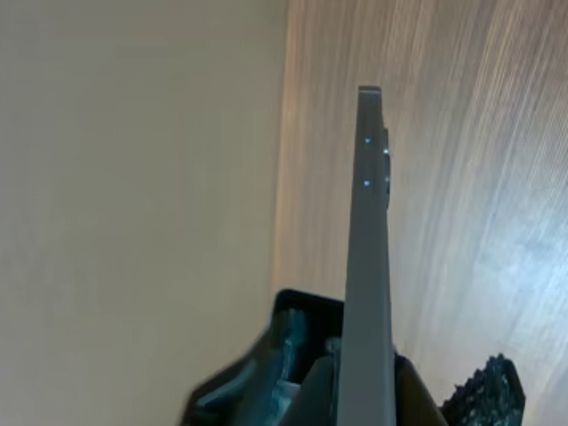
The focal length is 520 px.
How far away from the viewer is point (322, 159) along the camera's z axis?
1.865ft

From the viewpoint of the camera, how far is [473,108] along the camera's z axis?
386mm

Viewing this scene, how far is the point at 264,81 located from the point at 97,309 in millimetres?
302

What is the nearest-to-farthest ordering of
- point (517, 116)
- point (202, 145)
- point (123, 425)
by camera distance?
point (517, 116) → point (202, 145) → point (123, 425)

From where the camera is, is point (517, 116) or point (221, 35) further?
point (221, 35)

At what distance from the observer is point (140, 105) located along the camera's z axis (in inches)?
19.40

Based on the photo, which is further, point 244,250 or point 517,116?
point 244,250

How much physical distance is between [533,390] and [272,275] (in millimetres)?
403

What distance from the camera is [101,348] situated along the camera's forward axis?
0.625 metres

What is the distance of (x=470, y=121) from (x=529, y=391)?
0.807ft

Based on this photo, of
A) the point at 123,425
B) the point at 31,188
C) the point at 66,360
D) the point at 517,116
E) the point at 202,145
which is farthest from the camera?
the point at 123,425

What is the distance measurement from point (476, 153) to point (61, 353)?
1.561ft

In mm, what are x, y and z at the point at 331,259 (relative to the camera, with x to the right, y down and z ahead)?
(59, 55, 618)

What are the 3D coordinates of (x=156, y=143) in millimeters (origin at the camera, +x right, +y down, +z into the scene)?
(-121, -68, 525)

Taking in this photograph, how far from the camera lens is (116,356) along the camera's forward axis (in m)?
0.648

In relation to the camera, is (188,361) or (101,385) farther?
(188,361)

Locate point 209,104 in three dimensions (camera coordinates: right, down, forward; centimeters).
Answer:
(-7.3, -11.1, 53.6)

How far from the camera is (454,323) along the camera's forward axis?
0.482m

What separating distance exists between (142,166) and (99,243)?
9.1 cm

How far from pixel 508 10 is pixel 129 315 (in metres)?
0.507

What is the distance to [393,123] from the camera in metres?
0.461

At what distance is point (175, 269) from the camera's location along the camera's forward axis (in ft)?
2.073

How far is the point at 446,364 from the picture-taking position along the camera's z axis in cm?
51.3
